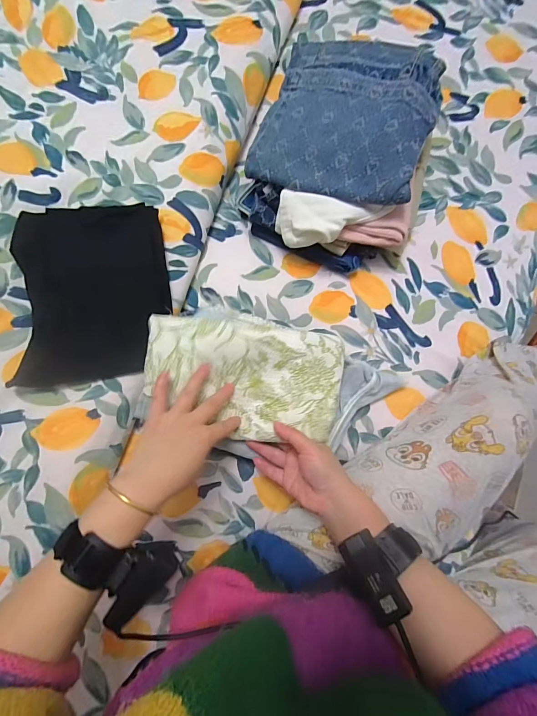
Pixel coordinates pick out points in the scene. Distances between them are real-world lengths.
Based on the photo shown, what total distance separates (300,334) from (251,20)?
504 mm

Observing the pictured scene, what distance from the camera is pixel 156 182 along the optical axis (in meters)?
0.49

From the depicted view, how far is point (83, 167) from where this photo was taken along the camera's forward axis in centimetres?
48.4

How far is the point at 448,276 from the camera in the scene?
530 mm

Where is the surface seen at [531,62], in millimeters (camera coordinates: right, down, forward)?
(445, -501, 581)

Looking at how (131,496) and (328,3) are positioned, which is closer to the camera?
(131,496)

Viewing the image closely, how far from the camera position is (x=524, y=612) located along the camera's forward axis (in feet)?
1.47

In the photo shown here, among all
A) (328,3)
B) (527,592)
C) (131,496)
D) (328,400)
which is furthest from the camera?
(328,3)

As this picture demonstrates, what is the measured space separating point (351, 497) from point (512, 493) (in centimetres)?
89.2

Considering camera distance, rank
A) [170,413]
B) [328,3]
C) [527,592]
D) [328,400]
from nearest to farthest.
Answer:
[170,413]
[328,400]
[527,592]
[328,3]

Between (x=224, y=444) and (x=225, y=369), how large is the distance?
10.6 centimetres

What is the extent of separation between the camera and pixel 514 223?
0.55 metres

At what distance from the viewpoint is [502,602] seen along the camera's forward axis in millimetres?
454

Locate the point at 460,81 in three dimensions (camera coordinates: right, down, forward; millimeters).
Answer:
(323, -466, 579)

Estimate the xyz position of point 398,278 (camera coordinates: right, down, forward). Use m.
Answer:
(0.200, -0.123, 0.530)

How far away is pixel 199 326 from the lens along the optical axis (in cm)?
41.9

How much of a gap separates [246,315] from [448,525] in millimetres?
346

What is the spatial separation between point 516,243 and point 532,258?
0.116ft

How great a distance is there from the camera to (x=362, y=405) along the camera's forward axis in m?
0.49

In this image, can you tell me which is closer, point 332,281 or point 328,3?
point 332,281

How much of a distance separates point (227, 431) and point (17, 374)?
0.912ft

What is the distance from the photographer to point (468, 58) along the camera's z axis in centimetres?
58.5

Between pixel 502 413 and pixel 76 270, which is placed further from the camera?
pixel 76 270
